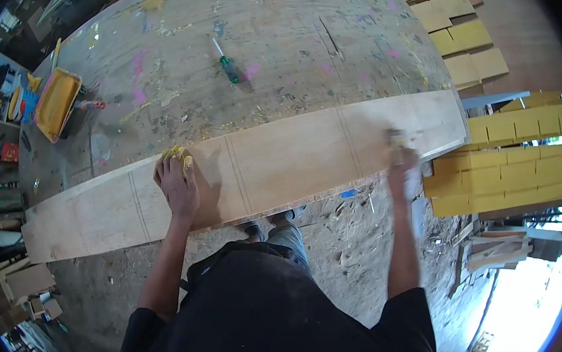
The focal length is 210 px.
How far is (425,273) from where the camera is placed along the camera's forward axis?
4.983 ft

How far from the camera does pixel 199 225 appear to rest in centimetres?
46.2

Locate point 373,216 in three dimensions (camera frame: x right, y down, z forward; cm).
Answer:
(73.7, 31.8, 149.1)

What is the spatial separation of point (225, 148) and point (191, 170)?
10.1 centimetres

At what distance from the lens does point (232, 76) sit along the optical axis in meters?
0.538

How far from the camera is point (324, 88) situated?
595mm

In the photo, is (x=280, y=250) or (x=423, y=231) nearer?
(x=280, y=250)

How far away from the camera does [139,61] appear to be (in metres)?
0.521

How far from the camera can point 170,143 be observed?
532 mm

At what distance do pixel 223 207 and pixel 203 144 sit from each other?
0.159m

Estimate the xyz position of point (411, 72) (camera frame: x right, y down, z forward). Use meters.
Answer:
(0.535, -0.415, 0.631)

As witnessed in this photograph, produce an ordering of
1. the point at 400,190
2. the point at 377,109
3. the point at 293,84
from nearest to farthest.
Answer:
the point at 400,190
the point at 377,109
the point at 293,84

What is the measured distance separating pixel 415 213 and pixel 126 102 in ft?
6.779

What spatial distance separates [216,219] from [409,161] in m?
0.509

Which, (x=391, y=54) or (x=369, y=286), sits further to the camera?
(x=369, y=286)

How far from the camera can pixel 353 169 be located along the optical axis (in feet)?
1.641

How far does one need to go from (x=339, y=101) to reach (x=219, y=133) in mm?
378

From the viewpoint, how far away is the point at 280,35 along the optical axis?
58.4 cm

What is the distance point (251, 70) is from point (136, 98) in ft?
1.303

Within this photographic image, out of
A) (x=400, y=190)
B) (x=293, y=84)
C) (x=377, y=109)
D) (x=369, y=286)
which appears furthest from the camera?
(x=369, y=286)

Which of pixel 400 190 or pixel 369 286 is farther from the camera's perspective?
pixel 369 286

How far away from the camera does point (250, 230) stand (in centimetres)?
134.6

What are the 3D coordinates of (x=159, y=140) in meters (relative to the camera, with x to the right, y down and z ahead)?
(-0.362, -0.106, 0.531)
